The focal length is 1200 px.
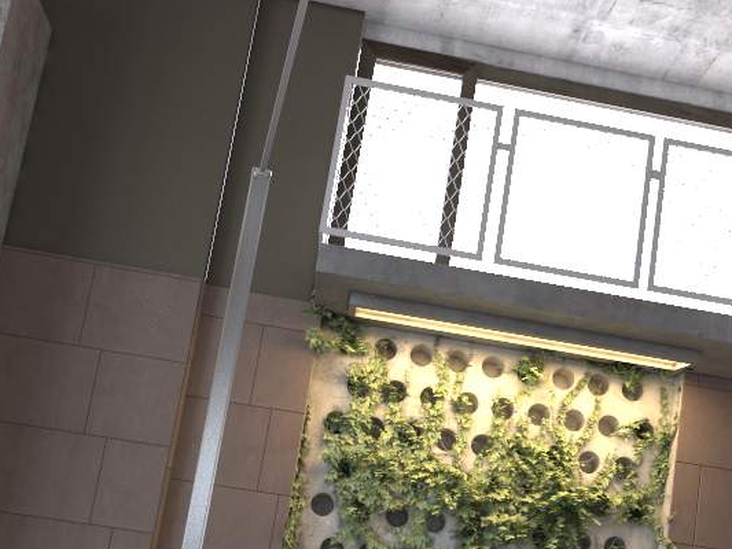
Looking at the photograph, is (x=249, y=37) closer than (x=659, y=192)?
No

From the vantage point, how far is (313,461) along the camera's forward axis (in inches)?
288

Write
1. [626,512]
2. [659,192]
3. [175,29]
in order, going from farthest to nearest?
[175,29], [626,512], [659,192]

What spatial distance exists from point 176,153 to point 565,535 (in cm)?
331

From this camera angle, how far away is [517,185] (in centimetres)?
793

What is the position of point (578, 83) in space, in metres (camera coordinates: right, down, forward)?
(1.44, -1.28, 8.15)

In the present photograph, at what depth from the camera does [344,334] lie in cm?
752

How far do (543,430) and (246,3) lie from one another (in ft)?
10.7

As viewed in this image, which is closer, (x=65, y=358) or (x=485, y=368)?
(x=65, y=358)

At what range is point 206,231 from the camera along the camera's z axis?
24.4 ft

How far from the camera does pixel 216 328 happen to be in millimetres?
7392

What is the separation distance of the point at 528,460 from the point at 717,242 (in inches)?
78.3

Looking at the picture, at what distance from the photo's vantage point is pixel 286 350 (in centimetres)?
737

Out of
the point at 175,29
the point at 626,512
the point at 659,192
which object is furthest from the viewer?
the point at 175,29

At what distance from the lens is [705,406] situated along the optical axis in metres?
7.35

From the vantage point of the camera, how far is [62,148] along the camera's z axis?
24.8 feet

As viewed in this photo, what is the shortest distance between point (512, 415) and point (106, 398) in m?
2.44

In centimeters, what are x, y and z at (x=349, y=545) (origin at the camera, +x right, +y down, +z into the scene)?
(-10, 161, 710)

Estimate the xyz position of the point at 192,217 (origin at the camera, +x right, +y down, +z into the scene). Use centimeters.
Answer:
(-103, -33, 747)

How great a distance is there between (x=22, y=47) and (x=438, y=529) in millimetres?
3719

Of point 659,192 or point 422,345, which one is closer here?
point 659,192

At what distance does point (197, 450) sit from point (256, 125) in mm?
2080

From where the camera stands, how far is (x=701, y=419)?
733 centimetres
